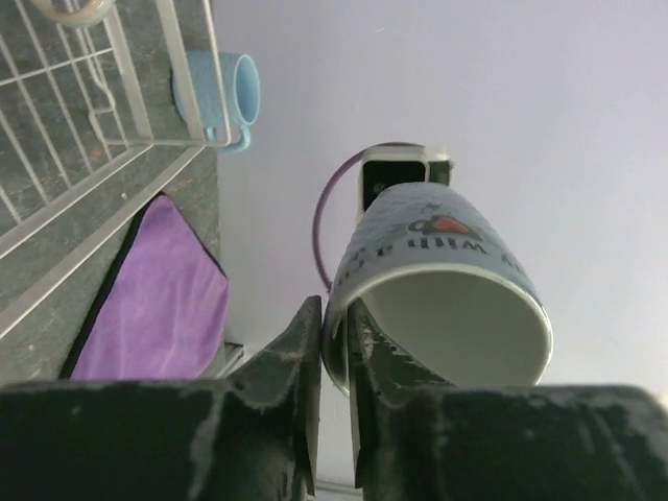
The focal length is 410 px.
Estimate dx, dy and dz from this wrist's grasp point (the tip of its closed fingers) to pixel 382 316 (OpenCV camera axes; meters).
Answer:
(0.020, 0.009, 0.026)

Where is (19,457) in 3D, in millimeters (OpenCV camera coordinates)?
(-24, 16, 31)

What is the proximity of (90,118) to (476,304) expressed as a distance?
1.333 feet

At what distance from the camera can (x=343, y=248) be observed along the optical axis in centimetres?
73.6

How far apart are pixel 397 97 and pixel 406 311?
55.6 centimetres

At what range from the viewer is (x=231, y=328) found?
32.00 inches

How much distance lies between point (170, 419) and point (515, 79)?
71.0 cm

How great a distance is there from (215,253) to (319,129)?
27.1cm

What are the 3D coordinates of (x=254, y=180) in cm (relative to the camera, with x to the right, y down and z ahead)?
(-15.3, -12.4, 72.4)

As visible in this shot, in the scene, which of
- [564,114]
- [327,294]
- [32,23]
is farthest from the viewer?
[327,294]

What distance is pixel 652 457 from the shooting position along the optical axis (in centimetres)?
3.1

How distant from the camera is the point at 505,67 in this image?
24.43 inches

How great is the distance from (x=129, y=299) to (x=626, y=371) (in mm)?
799

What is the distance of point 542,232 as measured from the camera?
0.671 meters

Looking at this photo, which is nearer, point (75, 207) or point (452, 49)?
point (75, 207)

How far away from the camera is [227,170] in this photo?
0.711 m

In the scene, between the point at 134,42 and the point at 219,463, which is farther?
the point at 134,42

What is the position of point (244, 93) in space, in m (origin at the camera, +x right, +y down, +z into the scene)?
(-0.140, -0.229, 0.595)

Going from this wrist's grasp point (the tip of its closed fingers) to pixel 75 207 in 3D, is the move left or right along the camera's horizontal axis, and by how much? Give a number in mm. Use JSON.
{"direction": "left", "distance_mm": 249}

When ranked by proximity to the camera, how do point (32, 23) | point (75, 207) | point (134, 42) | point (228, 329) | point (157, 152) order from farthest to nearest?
point (228, 329), point (157, 152), point (134, 42), point (75, 207), point (32, 23)

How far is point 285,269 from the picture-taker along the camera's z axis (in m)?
0.760

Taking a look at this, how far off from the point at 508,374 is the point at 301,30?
658 millimetres

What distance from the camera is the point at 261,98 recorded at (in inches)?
27.08

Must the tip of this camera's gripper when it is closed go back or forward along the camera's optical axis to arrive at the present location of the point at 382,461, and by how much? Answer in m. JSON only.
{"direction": "back", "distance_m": 0.092}

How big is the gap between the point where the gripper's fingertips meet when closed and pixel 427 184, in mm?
70

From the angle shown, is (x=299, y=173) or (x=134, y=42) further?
(x=299, y=173)

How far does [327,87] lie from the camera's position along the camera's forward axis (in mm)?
669
